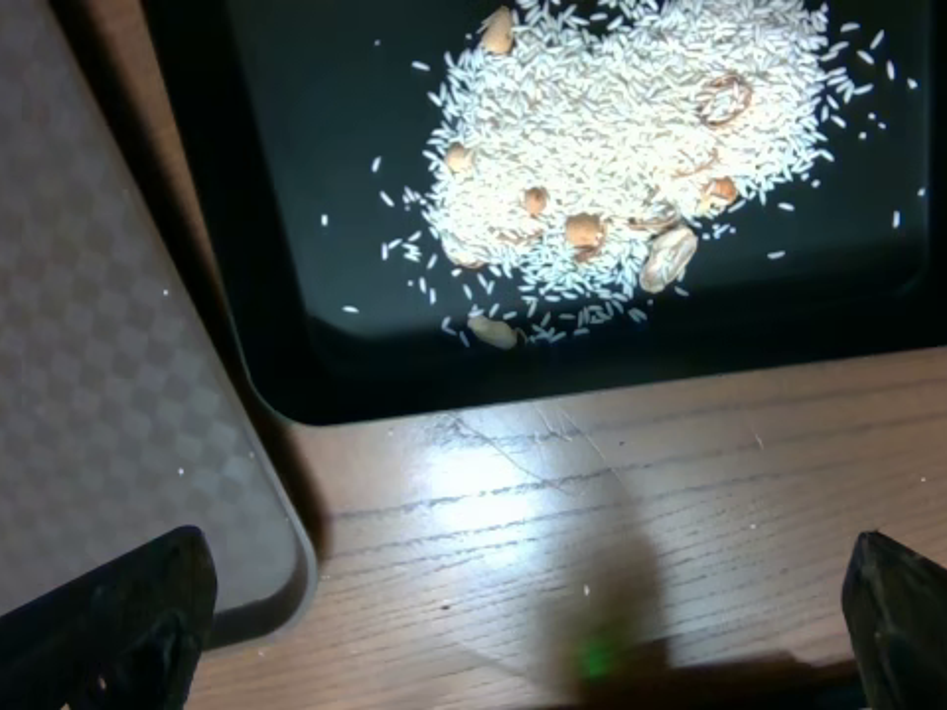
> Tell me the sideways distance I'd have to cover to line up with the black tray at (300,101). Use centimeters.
Left: 8.5 centimeters
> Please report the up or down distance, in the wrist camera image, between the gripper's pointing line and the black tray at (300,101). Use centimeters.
Up: 5.7 centimeters
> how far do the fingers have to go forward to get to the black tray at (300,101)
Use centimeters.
About 18.8 centimeters
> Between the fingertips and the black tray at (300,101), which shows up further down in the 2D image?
The fingertips
